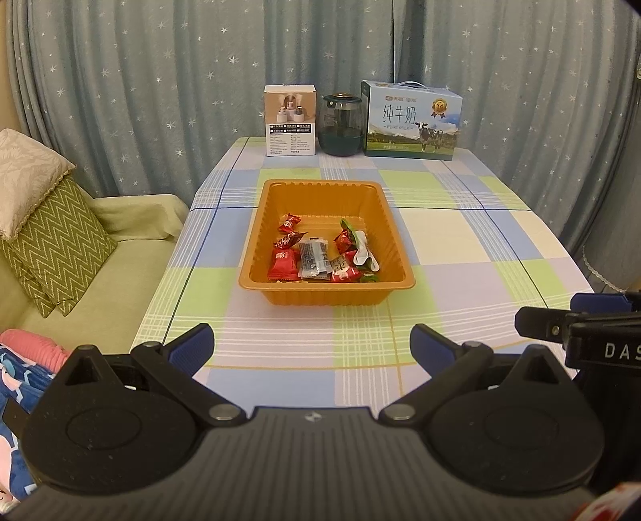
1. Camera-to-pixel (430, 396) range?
65 millimeters
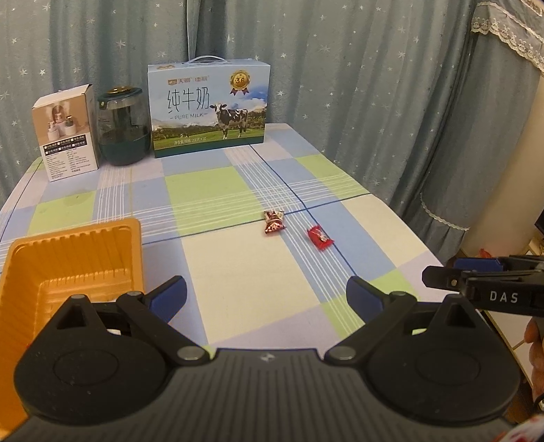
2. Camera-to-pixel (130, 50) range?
544 millimeters
